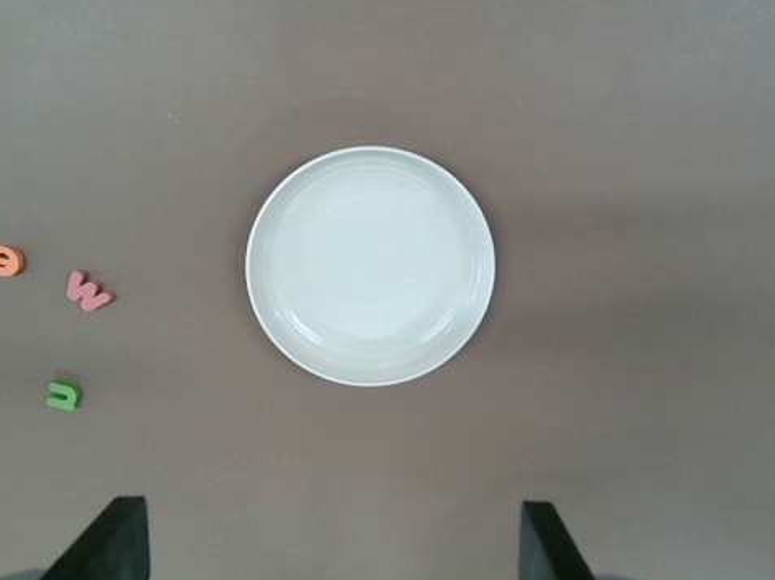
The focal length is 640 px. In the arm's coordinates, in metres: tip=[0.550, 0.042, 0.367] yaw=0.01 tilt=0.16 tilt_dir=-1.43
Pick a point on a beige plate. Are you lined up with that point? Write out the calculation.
Beige plate: at (370, 265)
Going straight down, the gripper lands at: (353, 238)
Error right in the picture ≈ 0.014 m
Error up in the picture ≈ -0.022 m
Picture right, in the arm's axes = (cos(yaw), sin(yaw)) = (cos(0.01), sin(0.01)) = (1.000, 0.010)
Picture up, in the arm's axes = (-sin(yaw), cos(yaw)) = (-0.010, 1.000)
Move = error right × picture right + error up × picture up = 0.014 × (1.000, 0.010) + (-0.022) × (-0.010, 1.000) = (0.014, -0.022) m
New position = tip + move = (0.550, 0.042) + (0.014, -0.022) = (0.564, 0.020) m
Length of the move = √(0.014² + (-0.022)²) = 0.026 m
Lined up (within 0.02 m)? 0.026 ≥ 0.02, so no
